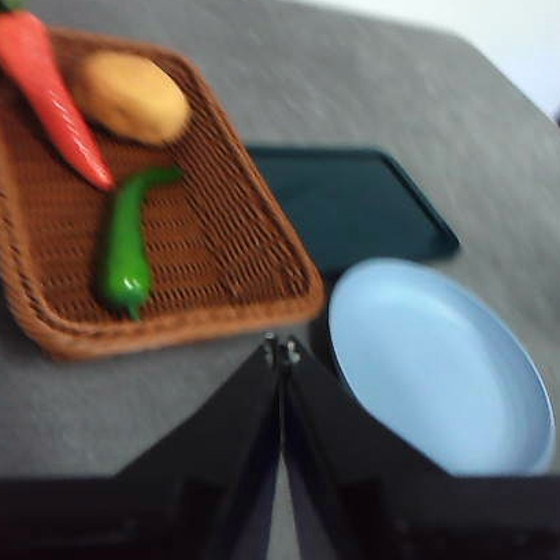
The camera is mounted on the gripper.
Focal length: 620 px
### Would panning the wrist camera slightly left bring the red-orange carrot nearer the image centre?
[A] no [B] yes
B

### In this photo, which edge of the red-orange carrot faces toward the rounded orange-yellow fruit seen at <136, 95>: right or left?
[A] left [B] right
B

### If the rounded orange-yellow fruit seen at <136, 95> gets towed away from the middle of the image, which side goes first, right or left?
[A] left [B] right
A

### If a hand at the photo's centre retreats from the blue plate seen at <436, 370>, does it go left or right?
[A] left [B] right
A

